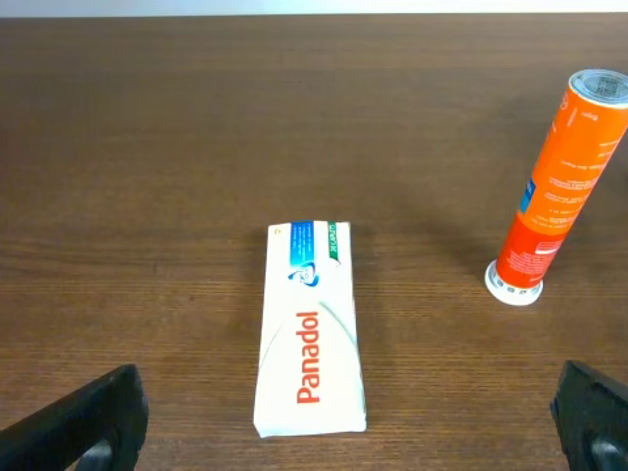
To fit around the white Panadol box at (310, 390), the fingers should spread 0.048 metres.
The white cap at (517, 296) is at a depth of 0.258 metres.
As the crow flies, the white Panadol box at (310, 390) to the white cap at (517, 296) is 0.138 metres.
